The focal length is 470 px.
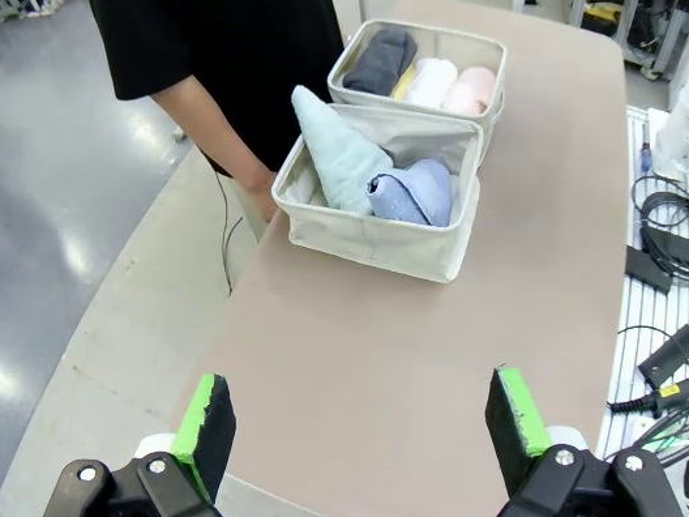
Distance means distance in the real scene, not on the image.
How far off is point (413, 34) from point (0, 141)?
293.2 centimetres

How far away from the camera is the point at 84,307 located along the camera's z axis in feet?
5.87

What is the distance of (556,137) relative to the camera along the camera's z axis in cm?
82.8

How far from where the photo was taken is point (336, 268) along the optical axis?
0.74 m

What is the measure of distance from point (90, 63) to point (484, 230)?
3.11 meters

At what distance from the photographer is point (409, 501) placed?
557 mm

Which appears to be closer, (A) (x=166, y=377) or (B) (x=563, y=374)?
(B) (x=563, y=374)

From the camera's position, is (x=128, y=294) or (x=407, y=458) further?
(x=128, y=294)

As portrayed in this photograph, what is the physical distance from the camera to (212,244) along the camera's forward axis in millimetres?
1861

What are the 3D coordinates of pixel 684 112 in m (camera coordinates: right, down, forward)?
(0.762, -0.326, 0.831)

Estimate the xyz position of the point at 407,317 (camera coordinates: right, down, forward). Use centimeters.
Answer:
(9.3, 8.7, 68.6)

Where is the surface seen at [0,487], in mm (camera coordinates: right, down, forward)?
(-1422, 946, 1412)

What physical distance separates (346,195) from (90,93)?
2625mm

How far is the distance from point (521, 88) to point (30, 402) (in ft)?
6.71

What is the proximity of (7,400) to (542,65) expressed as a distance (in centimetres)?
226.6

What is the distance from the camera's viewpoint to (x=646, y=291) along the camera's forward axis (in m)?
0.80

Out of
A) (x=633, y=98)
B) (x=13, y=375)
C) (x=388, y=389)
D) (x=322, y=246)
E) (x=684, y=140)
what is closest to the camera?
(x=388, y=389)

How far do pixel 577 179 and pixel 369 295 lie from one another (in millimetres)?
437

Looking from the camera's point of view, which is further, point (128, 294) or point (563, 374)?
point (128, 294)

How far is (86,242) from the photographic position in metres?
1.96

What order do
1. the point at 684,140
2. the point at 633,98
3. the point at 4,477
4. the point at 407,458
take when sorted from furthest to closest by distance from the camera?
the point at 633,98 > the point at 4,477 > the point at 684,140 > the point at 407,458

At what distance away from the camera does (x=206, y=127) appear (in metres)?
0.70

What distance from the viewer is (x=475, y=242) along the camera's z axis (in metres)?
0.74
